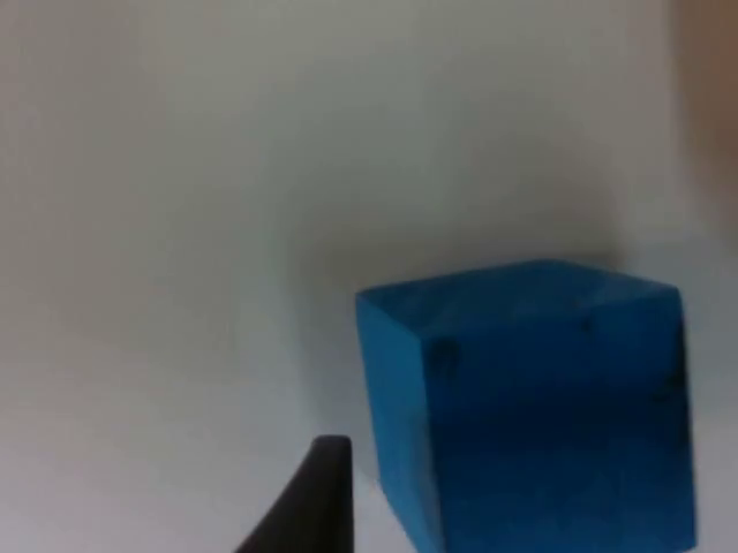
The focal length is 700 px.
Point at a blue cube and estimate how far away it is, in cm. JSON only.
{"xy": [531, 404], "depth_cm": 12.1}
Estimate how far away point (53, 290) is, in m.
0.148
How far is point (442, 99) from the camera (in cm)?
16.2
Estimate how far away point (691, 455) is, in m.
0.130
